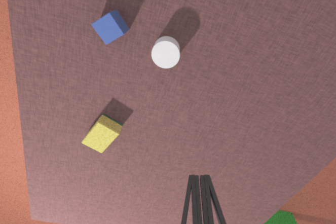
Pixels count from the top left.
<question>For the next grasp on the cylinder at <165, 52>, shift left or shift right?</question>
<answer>Left, I think.</answer>
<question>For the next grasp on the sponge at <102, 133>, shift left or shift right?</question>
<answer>Left, I think.</answer>
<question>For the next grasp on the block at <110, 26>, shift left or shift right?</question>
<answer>Left, I think.</answer>
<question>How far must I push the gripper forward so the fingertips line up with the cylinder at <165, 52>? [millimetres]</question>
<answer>About 284 mm along the axis.</answer>
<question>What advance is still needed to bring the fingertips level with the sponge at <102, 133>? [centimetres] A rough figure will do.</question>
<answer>Estimated 28 cm.</answer>
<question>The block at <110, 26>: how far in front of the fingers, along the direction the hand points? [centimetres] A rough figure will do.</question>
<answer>Still 28 cm.</answer>
